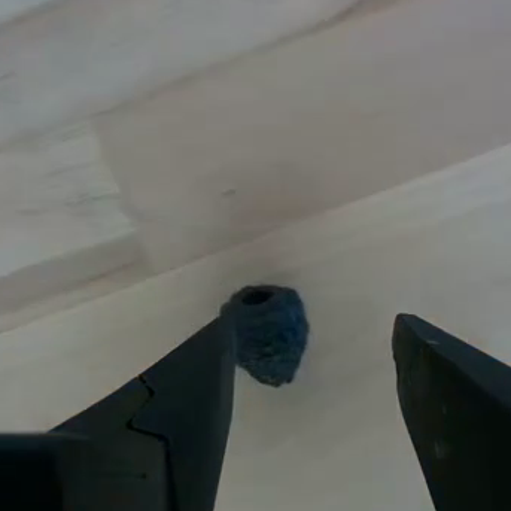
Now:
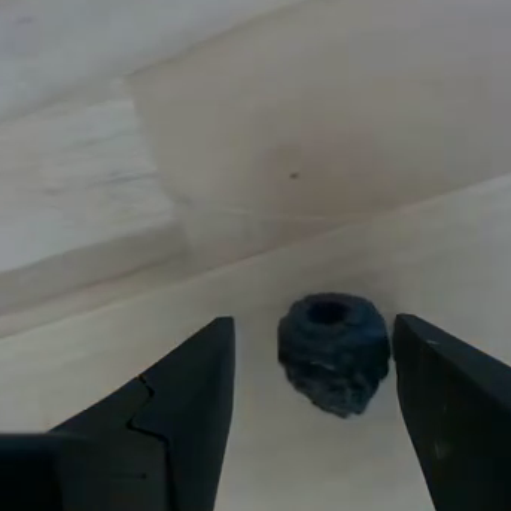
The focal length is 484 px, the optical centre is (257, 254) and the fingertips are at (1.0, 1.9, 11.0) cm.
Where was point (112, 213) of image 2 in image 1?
[80, 228]
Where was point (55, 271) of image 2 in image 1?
[32, 279]
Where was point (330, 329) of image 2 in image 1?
[256, 309]
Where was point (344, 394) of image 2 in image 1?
[275, 366]
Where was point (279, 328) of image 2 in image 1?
[219, 312]
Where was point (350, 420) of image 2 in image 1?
[282, 389]
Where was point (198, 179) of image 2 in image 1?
[153, 198]
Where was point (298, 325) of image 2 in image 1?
[234, 307]
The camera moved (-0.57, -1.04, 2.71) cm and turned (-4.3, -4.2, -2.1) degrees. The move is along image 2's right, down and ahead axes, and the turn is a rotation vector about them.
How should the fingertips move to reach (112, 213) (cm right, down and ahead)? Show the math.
In image 1: (80, 228)
Lens distortion: small
Without the rotation = (80, 228) rotated by (4.3, 4.2, 2.1) degrees = (120, 187)
Shift in y = 187 - 213 = -26 px
Pixels from centre = 187 - 254 = -67 px
Depth = (focal length * move down - pixels from centre * move ahead) / shift = (484 * (-1.04) - (-67) * 2.71) / (-26) = (-503.36 - (-181.57)) / (-26) = -321.79 / (-26) = 12.4 cm
Right of the camera = (x - centre x) * depth / focal length = (112 - 257) * 12.4 / 484 = -3.7 cm
Down from the camera = (y - centre y) * depth / focal length = (213 - 254) * 12.4 / 484 = -1.1 cm
From the fingertips = (right, down, depth) - fingertips = (-3.7, -1.1, 12.4) - (1.0, 1.9, 11.0) = (-4.7, -3.0, 1.4) cm
Would closing now pinch that exact spot? no
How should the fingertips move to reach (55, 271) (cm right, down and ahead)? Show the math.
In image 1: (32, 279)
Lens distortion: small
Without the rotation = (32, 279) rotated by (4.3, 4.2, 2.1) degrees = (74, 235)
Shift in y = 235 - 271 = -36 px
Pixels from centre = 235 - 254 = -19 px
Depth = (focal length * move down - pixels from centre * move ahead) / shift = (484 * (-1.04) - (-19) * 2.71) / (-36) = (-503.36 - (-51.49)) / (-36) = -451.87 / (-36) = 12.6 cm
Right of the camera = (x - centre x) * depth / focal length = (55 - 257) * 12.6 / 484 = -5.3 cm
Down from the camera = (y - centre y) * depth / focal length = (271 - 254) * 12.6 / 484 = 0.4 cm
From the fingertips = (right, down, depth) - fingertips = (-5.3, 0.4, 12.6) - (1.0, 1.9, 11.0) = (-6.3, -1.5, 1.6) cm
Would closing now pinch that exact spot? no
